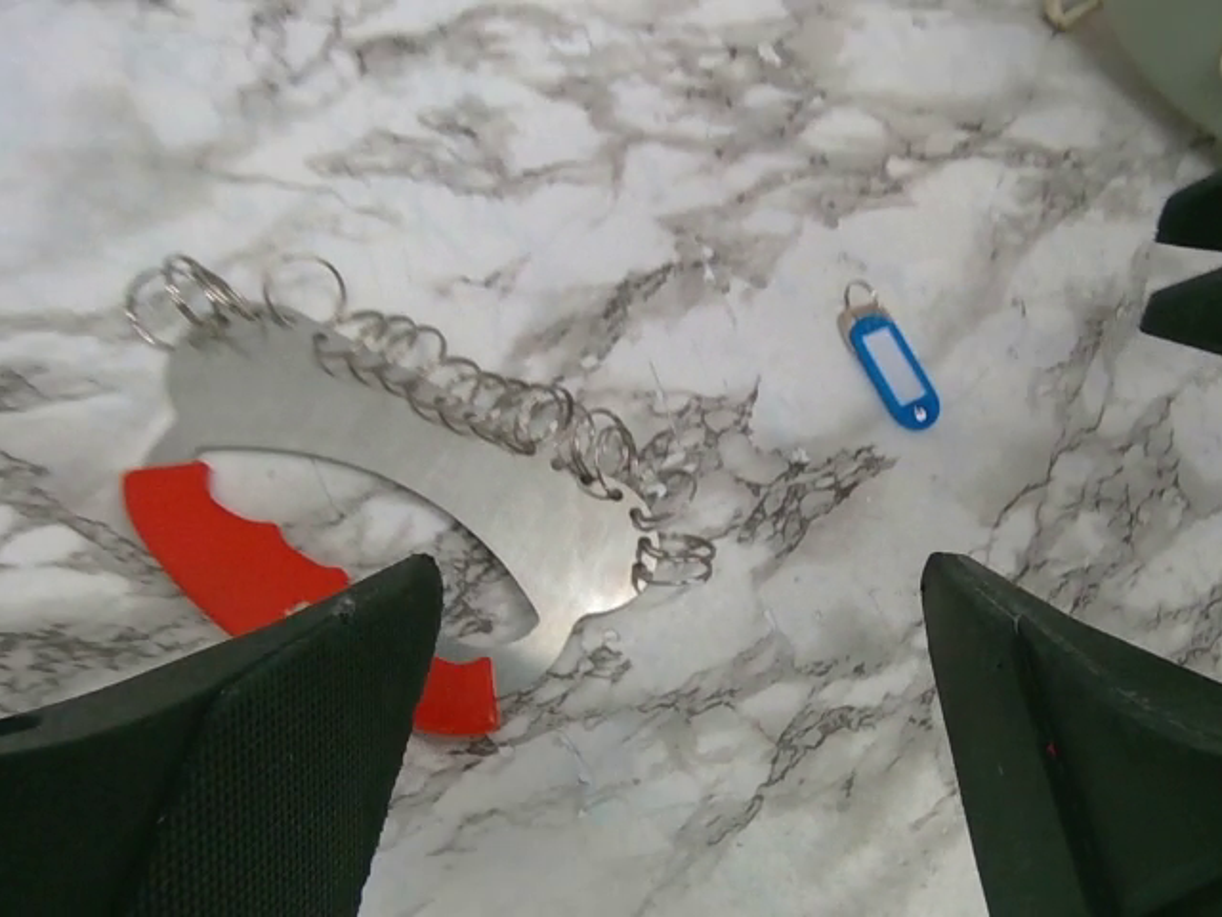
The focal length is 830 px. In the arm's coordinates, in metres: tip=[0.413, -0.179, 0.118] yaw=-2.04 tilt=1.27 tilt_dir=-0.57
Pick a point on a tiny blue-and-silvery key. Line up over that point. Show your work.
Tiny blue-and-silvery key: at (873, 339)
Going straight down, the gripper lands at: (576, 659)
Offset right in the picture ~ 0.106 m
Offset up in the picture ~ 0.125 m
Picture right, in the arm's axes = (cos(yaw), sin(yaw)) = (cos(-2.04), sin(-2.04)) = (-0.452, -0.892)
Picture up, in the arm's axes = (-sin(yaw), cos(yaw)) = (0.892, -0.452)
Move = offset right * picture right + offset up * picture up = 0.106 * (-0.452, -0.892) + 0.125 * (0.892, -0.452) = (0.064, -0.151) m
New position = tip + move = (0.413, -0.179) + (0.064, -0.151) = (0.477, -0.330) m
Distance to move = sqrt(0.064**2 + (-0.151)**2) = 0.164 m
Lined up before moving (within 0.02 m)? 0.164 >= 0.02, so no
